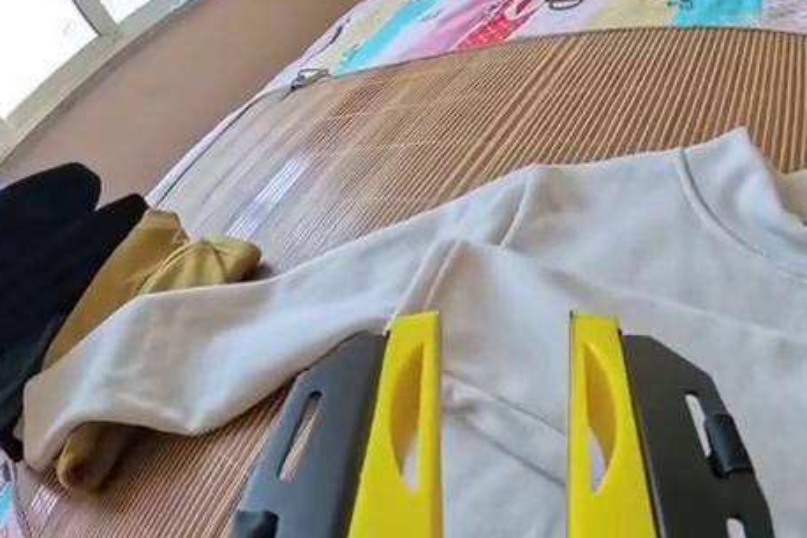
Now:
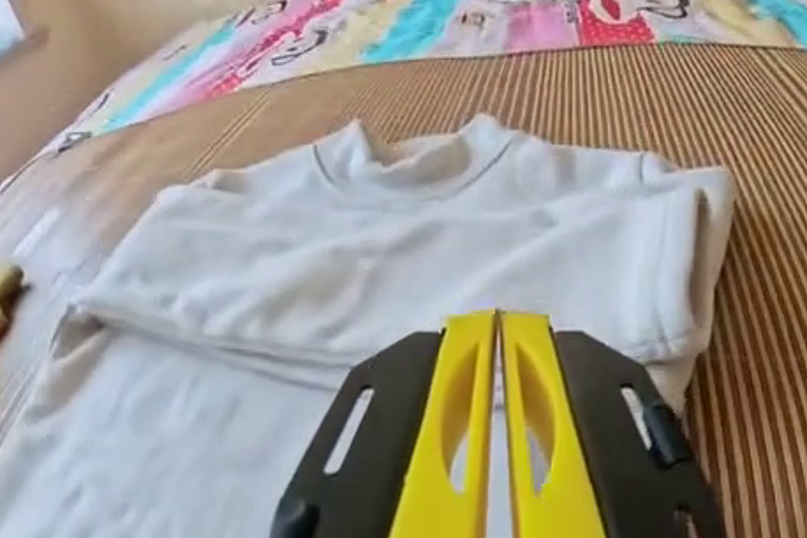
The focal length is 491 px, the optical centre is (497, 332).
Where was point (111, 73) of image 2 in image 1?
[342, 3]
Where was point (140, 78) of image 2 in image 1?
[376, 11]
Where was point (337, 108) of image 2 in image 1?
[663, 85]
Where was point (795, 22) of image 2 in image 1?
out of view
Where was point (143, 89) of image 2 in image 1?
[383, 24]
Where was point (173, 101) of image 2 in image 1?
[428, 41]
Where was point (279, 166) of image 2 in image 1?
[627, 176]
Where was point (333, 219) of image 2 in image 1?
[742, 287]
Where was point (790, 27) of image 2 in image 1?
out of view
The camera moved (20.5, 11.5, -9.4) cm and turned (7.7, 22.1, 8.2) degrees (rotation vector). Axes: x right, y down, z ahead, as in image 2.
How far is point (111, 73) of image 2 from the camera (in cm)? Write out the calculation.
Match in image 1: (342, 3)
Lens distortion: too large to triangulate
Depth by eye ≈ 167.5 cm
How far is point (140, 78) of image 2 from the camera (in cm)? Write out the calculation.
Match in image 1: (376, 11)
Lens distortion: too large to triangulate
Depth by eye ≈ 127.6 cm
